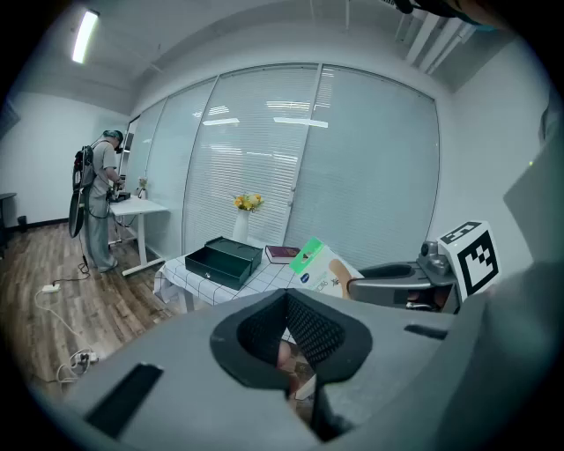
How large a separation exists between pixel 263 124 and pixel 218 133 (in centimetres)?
44.4

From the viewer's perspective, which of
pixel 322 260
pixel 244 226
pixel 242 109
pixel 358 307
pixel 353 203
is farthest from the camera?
pixel 242 109

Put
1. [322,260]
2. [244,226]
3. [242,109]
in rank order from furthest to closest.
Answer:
[242,109] → [244,226] → [322,260]

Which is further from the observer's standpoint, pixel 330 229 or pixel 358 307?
pixel 330 229

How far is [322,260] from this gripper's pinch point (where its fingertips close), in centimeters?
9.0

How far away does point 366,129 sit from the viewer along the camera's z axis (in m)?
0.752

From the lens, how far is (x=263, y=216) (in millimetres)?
1013

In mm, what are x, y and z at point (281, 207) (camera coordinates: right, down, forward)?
(-11, -130, 970)

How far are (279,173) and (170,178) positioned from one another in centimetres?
131.7

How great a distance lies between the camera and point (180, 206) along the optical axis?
122.0 centimetres

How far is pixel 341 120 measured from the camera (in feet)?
2.574

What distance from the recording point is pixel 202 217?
116.7 centimetres

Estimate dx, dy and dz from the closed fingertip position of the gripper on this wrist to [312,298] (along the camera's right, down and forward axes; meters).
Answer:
(0.012, -0.002, -0.025)

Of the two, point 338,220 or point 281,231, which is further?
point 281,231

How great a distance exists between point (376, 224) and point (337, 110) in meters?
0.897

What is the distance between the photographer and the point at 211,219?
114.5 cm

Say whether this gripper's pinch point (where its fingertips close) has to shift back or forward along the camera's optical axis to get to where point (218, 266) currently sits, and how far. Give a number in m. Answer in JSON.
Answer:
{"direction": "forward", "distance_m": 0.447}

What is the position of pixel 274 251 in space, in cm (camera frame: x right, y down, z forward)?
(-4.9, 15.1, 74.5)

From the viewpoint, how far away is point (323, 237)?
0.928 meters

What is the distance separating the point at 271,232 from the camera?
101.2cm

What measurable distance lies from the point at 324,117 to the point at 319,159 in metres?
0.352

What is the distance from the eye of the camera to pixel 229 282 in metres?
0.425

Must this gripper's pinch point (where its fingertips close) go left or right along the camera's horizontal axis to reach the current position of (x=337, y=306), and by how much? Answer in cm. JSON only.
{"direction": "right", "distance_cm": 2.5}

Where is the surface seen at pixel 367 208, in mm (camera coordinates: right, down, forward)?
(582, -116, 830)

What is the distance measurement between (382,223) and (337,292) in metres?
0.905

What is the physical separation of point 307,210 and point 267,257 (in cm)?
43.1

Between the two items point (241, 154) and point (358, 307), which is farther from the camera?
point (241, 154)
